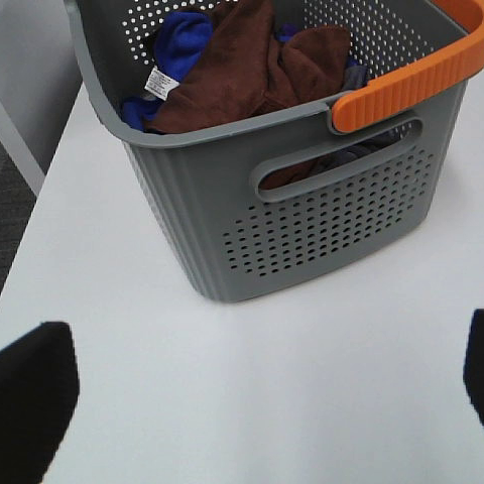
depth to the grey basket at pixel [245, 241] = 36 centimeters
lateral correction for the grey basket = Left
